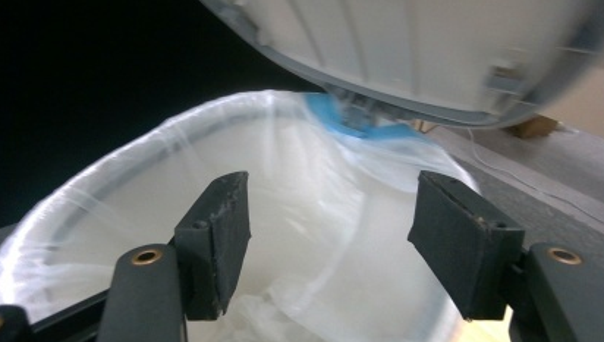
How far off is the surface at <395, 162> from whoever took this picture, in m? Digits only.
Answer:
0.21
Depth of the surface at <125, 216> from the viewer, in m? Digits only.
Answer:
0.20
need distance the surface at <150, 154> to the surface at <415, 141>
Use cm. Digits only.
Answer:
17
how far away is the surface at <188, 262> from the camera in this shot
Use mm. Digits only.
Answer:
68
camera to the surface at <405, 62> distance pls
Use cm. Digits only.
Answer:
16
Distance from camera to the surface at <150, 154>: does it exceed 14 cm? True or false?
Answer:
True.
